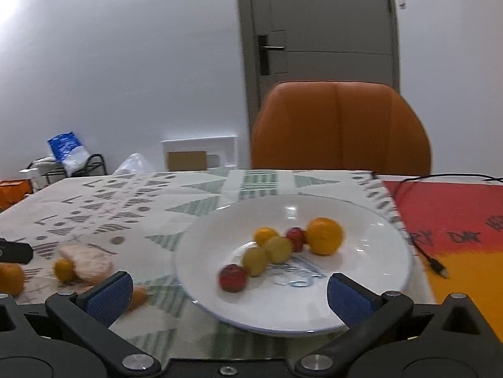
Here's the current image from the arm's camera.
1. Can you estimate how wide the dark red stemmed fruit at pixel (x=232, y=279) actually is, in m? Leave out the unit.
0.024
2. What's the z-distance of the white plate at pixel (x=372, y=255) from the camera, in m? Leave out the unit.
0.255
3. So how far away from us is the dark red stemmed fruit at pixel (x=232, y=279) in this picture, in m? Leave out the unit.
0.245
